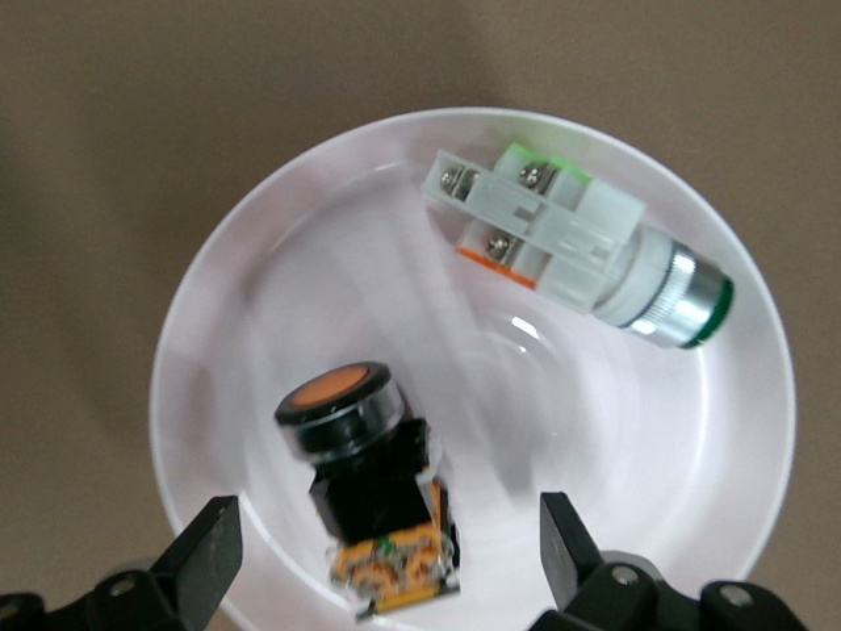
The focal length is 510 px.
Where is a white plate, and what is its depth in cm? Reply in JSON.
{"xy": [331, 268], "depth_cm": 15.0}
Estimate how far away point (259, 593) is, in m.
0.163
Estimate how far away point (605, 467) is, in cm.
16.0
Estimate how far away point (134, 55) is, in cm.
14.8
